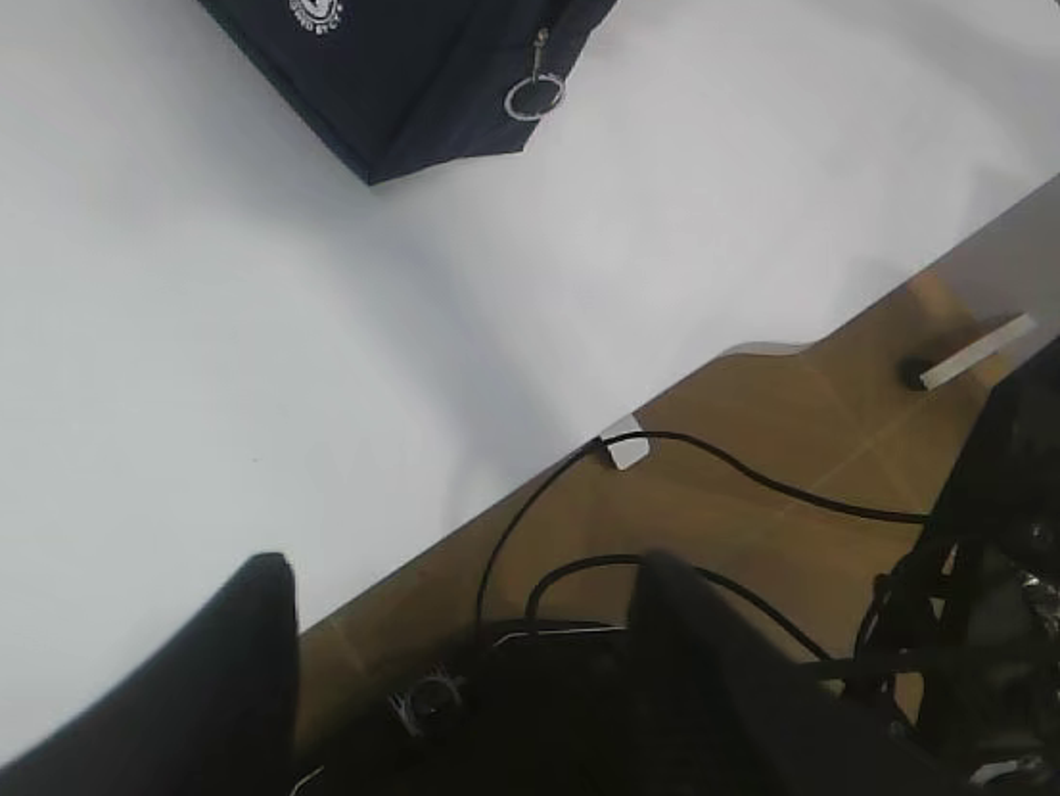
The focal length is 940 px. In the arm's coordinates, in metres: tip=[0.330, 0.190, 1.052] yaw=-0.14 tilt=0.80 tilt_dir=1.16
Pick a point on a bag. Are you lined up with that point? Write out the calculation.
Bag: pixel (422, 54)
Where the gripper would land, going straight down: (259, 718)
Error right in the picture ≈ 0.037 m
Error up in the picture ≈ 0.260 m
Picture right, in the arm's axes = (cos(yaw), sin(yaw)) = (cos(-0.14), sin(-0.14)) = (0.990, -0.140)
Picture up, in the arm's axes = (-sin(yaw), cos(yaw)) = (0.140, 0.990)
Move = error right · picture right + error up · picture up = 0.037 · (0.990, -0.140) + 0.260 · (0.140, 0.990) = (0.073, 0.252) m
Target = tip + move = (0.330, 0.190) + (0.073, 0.252) = (0.403, 0.442) m
Distance to move = √(0.073² + 0.252²) = 0.262 m
Lined up (within 0.02 m)? 0.262 ≥ 0.02, so no
